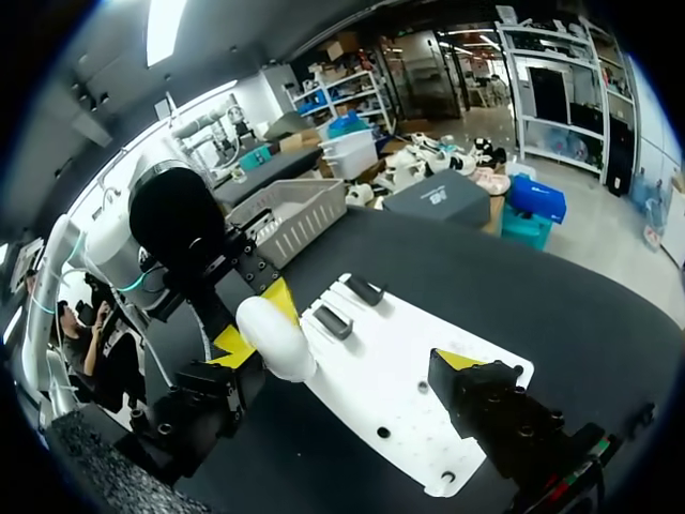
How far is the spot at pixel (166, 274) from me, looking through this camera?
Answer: Along the camera's viewing axis, the spot at pixel (166, 274) is 142 millimetres out.
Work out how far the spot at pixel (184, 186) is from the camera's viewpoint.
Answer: The spot at pixel (184, 186) is at a depth of 120 millimetres.
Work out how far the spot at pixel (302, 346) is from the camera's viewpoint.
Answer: The distance between the lens and the spot at pixel (302, 346) is 114 millimetres.
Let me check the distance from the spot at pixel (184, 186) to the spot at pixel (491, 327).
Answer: distance from the spot at pixel (184, 186) to the spot at pixel (491, 327) is roughly 323 millimetres
